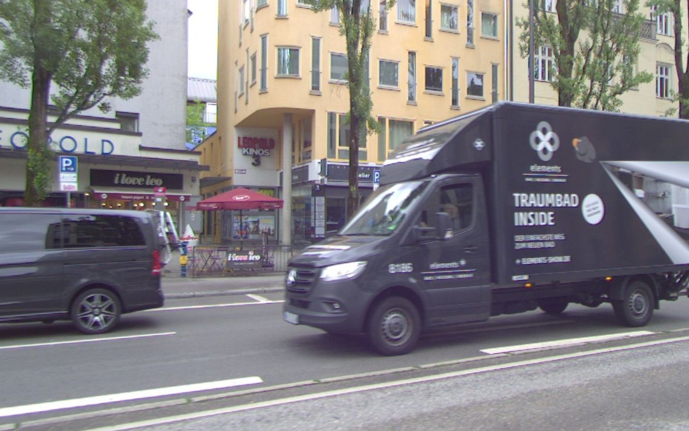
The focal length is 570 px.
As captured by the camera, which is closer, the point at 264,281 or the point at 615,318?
the point at 615,318

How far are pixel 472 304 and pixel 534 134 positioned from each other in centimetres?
245

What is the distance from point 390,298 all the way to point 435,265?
701 millimetres

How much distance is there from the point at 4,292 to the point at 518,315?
25.8 ft

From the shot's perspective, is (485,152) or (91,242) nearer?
(485,152)

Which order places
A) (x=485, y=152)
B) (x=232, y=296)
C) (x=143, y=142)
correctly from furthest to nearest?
(x=143, y=142), (x=232, y=296), (x=485, y=152)

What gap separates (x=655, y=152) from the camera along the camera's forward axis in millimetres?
8931

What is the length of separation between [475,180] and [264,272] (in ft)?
34.5

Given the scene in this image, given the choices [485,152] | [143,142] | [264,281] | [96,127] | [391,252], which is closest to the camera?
[391,252]

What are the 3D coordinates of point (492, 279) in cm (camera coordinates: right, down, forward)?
(200, 83, 762)

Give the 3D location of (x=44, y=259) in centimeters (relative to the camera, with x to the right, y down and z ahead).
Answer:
(-436, 62, 852)

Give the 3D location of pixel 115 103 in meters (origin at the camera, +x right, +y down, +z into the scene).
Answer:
(-11.04, -5.24, 28.03)

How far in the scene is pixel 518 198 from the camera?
25.5 ft

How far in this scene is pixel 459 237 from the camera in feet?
24.2

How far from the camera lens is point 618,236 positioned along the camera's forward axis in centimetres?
844

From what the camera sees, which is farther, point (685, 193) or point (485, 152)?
point (685, 193)

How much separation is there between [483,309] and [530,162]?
2.04 m

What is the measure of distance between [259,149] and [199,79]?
140ft

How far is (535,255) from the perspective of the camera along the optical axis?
7.77 m

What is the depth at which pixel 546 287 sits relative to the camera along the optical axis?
839 cm

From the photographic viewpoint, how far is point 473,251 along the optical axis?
7402 millimetres

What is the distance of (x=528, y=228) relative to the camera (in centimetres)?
770

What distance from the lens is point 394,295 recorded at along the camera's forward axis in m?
6.94
